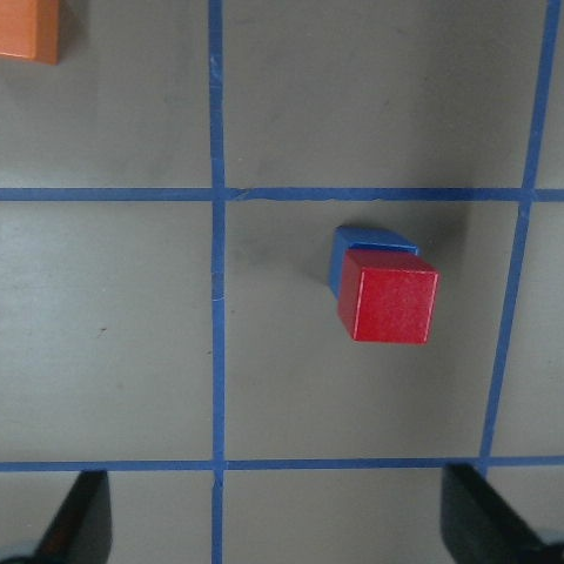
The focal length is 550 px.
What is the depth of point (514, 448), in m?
0.490
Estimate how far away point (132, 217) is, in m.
0.420
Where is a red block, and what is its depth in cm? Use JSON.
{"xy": [389, 287], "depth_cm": 34.2}
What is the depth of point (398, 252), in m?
0.380
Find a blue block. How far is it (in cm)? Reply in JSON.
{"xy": [350, 237], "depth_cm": 39.6}
